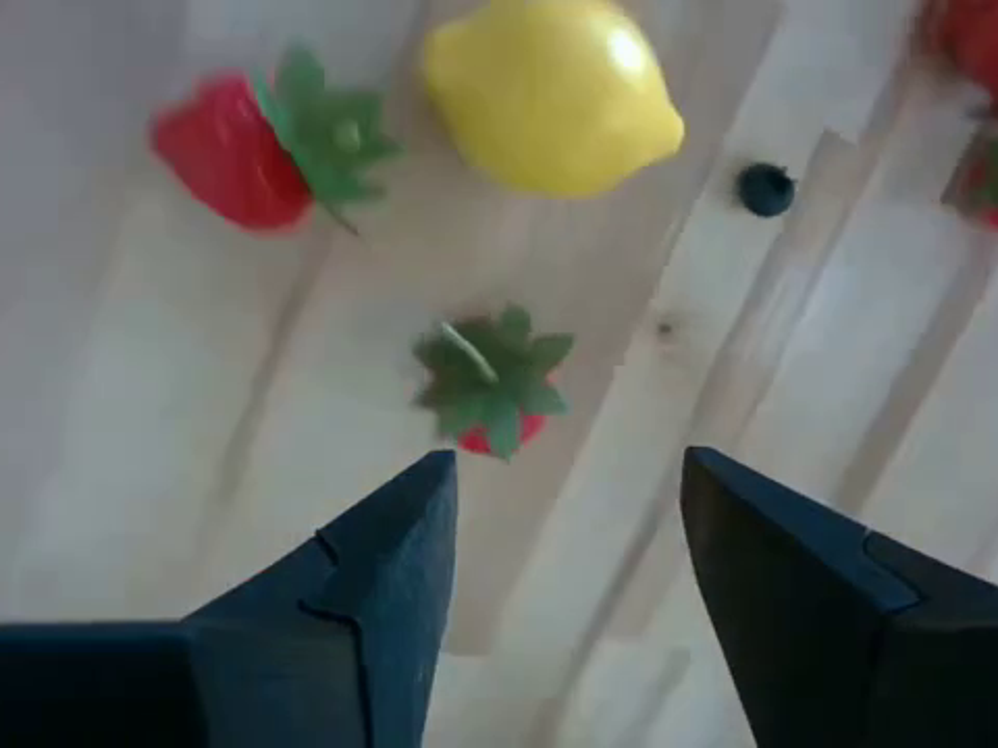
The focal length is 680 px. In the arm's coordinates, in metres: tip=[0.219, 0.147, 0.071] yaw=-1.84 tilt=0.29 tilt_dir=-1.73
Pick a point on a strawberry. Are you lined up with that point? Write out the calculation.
Strawberry: at (493, 397)
Where the gripper would land: (491, 371)
Gap right in the picture ≈ 0.001 m
Gap up in the picture ≈ -0.006 m
Picture right, in the arm's axes = (cos(yaw), sin(yaw)) = (cos(-1.84), sin(-1.84)) = (-0.266, -0.964)
Picture up, in the arm's axes = (-sin(yaw), cos(yaw)) = (0.964, -0.266)
Move = gap right × picture right + gap up × picture up = 0.001 × (-0.266, -0.964) + (-0.006) × (0.964, -0.266) = (-0.006, 0.001) m
Target = tip + move = (0.219, 0.147) + (-0.006, 0.001) = (0.213, 0.148) m
Length of the move = √((-0.006)² + 0.001²) = 0.006 m
Lined up (within 0.02 m)? 0.006 < 0.02, so yes
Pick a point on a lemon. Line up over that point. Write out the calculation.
Lemon: at (539, 69)
Where the gripper would land: (491, 371)
Gap right in the picture ≈ 0.008 m
Gap up in the picture ≈ 0.065 m
Picture right, in the arm's axes = (cos(yaw), sin(yaw)) = (cos(-1.84), sin(-1.84)) = (-0.266, -0.964)
Picture up, in the arm's axes = (-sin(yaw), cos(yaw)) = (0.964, -0.266)
Move = gap right × picture right + gap up × picture up = 0.008 × (-0.266, -0.964) + 0.065 × (0.964, -0.266) = (0.061, -0.025) m
Target = tip + move = (0.219, 0.147) + (0.061, -0.025) = (0.280, 0.122) m
Length of the move = √(0.061² + (-0.025)²) = 0.066 m
Lined up before the move (within 0.02 m)? 0.066 ≥ 0.02, so no
